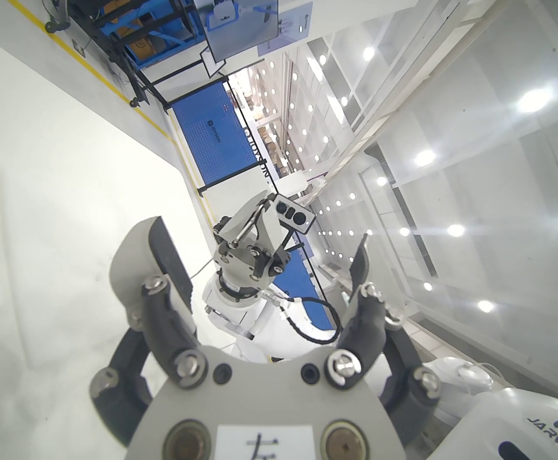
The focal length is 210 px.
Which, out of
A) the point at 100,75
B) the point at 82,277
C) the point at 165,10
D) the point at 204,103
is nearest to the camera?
the point at 82,277

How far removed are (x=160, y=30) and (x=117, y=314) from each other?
320.1 centimetres

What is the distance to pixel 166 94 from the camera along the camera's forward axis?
10.090 feet

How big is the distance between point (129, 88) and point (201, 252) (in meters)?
2.58

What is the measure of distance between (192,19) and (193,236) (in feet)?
8.56

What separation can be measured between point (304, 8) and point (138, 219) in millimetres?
3356

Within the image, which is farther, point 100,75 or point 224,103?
point 224,103

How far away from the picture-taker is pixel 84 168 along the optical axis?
298 mm

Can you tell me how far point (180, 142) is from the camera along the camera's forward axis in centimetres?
319.0

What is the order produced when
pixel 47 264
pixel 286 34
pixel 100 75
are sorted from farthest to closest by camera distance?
pixel 286 34 → pixel 100 75 → pixel 47 264

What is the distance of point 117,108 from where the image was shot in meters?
1.78

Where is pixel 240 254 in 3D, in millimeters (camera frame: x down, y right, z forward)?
(25, -32, 218)

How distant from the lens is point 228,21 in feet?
6.08

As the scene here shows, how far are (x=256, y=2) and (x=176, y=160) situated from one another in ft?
6.34

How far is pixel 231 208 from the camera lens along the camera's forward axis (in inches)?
127.61

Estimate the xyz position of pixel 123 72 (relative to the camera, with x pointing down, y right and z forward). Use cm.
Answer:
(-170.2, -160.2, 211.0)

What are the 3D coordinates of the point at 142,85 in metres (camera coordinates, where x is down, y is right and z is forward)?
(-1.845, -1.637, 2.533)

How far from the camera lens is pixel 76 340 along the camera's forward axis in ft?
0.67

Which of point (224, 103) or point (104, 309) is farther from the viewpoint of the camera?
point (224, 103)

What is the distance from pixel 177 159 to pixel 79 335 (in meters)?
3.04

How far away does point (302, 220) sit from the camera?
298mm

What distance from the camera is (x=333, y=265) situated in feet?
23.23

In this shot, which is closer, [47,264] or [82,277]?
[47,264]
